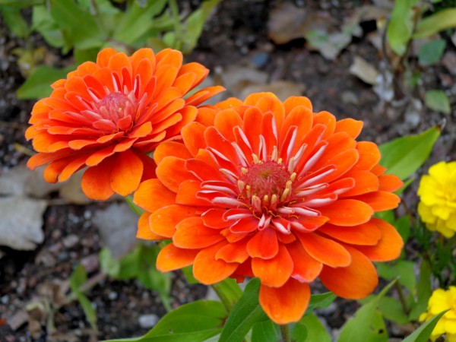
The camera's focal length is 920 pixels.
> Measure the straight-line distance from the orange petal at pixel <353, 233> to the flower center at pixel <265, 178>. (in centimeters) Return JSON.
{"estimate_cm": 3.3}
